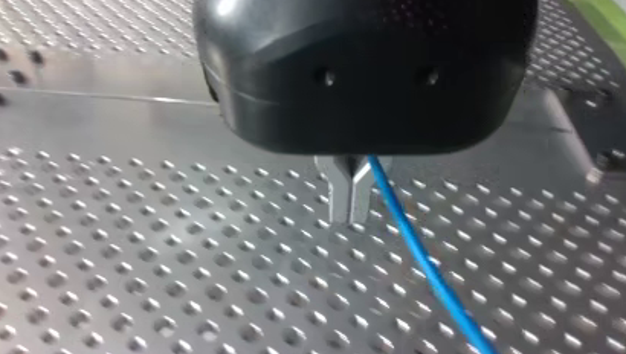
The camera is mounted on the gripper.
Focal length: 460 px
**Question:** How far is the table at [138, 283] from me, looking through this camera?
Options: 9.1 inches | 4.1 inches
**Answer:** 9.1 inches

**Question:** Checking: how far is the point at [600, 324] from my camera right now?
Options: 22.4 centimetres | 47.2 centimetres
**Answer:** 22.4 centimetres

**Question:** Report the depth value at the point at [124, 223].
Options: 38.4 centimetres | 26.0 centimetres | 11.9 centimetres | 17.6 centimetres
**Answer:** 26.0 centimetres

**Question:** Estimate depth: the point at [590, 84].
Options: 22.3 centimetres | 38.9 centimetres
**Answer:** 38.9 centimetres

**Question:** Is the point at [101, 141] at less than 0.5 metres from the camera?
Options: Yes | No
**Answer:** Yes

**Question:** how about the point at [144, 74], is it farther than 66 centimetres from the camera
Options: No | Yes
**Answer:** No

